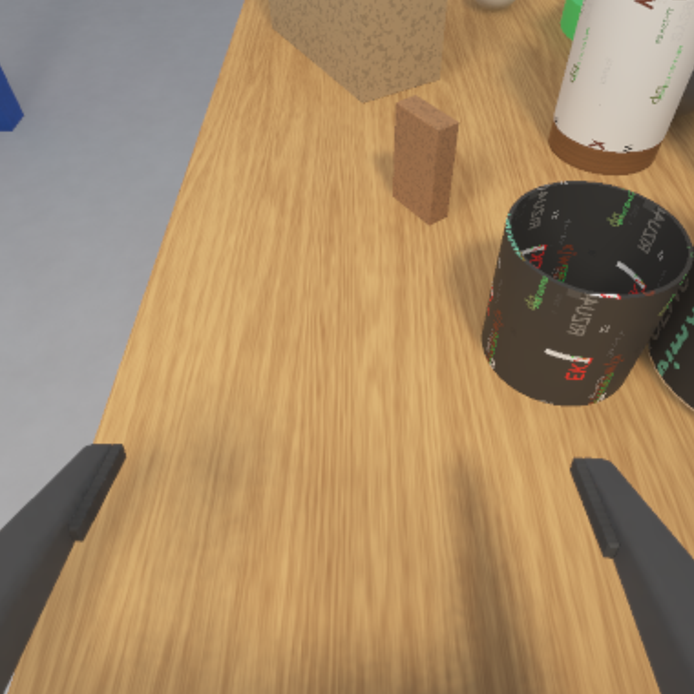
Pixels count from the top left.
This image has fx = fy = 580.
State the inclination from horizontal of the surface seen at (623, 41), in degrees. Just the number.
90

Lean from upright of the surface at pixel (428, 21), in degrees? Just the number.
0

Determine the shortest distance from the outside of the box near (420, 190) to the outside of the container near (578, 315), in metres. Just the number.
0.06

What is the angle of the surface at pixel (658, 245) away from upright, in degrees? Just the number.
0

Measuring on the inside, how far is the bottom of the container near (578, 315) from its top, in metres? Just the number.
0.05

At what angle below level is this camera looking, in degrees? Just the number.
51

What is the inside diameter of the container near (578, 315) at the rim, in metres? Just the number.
0.06

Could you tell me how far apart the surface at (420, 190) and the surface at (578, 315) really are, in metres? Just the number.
0.13

